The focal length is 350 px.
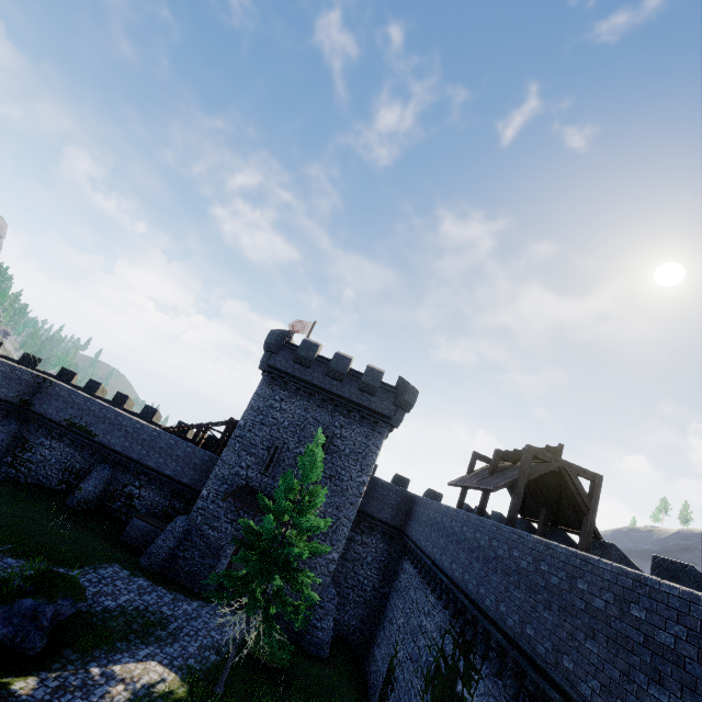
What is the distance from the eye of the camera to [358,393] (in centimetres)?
2497

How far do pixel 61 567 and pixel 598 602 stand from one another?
2228cm

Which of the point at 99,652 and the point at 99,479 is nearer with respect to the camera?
the point at 99,652

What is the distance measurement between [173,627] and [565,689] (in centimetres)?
1731

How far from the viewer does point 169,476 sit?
2611 cm

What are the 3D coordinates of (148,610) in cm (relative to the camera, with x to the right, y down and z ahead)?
(-988, 1267, 1714)

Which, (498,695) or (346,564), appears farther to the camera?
(346,564)

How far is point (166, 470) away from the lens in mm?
26297

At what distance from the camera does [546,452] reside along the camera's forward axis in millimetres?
14172

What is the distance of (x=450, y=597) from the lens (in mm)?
13812

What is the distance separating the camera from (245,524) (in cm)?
1552

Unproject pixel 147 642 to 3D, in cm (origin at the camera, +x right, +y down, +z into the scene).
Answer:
(-875, 1252, 1509)

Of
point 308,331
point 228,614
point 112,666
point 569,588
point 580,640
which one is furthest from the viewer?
point 308,331

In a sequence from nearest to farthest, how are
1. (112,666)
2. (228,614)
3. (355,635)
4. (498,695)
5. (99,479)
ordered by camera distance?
(498,695), (112,666), (228,614), (355,635), (99,479)

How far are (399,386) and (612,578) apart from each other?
60.3 ft

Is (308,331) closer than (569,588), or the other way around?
(569,588)

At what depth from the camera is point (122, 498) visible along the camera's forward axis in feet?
85.5

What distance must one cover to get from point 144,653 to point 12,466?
70.0 ft

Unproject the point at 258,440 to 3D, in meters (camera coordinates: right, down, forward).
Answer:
(-6.39, 6.16, 24.20)

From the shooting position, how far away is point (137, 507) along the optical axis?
25891mm

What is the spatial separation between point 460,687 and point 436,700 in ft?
6.33

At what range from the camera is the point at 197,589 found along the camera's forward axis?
21.0m

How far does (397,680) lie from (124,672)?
11648mm
